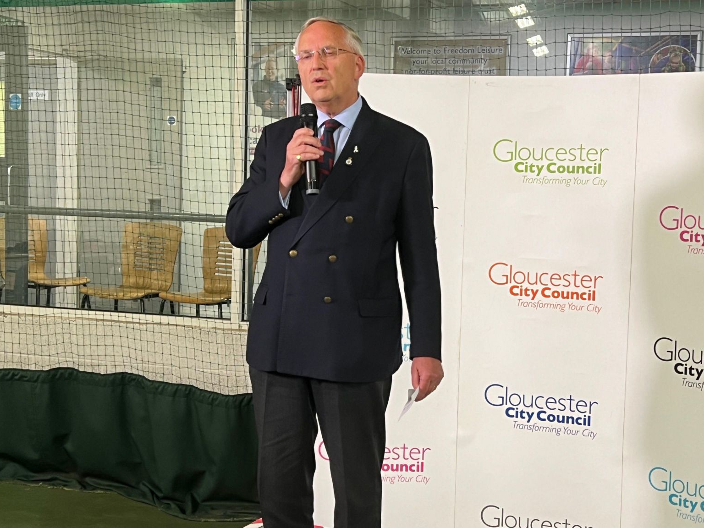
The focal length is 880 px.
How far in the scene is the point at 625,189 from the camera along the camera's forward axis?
3.05 metres

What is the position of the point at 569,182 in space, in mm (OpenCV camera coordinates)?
(778, -292, 3129)

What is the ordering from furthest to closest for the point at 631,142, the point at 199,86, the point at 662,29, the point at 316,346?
the point at 199,86 > the point at 662,29 > the point at 631,142 > the point at 316,346

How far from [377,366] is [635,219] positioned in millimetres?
1352

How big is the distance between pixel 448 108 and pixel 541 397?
1115mm

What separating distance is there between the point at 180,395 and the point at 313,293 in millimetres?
2162

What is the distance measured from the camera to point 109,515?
392 cm

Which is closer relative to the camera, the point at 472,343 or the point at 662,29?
the point at 472,343

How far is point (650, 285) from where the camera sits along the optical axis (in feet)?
9.98

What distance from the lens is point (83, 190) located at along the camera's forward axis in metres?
5.53

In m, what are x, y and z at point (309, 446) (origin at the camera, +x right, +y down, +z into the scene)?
(-0.11, 0.45, 2.18)

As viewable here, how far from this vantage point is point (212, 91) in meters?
5.15

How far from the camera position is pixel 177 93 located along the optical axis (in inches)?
208

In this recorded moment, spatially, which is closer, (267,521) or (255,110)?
(267,521)

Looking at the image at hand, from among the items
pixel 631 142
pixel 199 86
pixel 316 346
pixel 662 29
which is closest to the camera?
pixel 316 346

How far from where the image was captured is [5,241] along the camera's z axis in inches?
215

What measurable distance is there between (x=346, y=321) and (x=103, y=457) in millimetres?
2557

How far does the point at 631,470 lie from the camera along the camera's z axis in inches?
122

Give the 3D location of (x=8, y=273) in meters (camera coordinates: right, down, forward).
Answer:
(-2.08, 0.06, 5.45)

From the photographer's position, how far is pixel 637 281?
3.06 meters

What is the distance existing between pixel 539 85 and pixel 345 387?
5.07 ft

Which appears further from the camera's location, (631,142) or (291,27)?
(291,27)

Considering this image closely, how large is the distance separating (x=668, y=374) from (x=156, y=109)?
11.6 ft
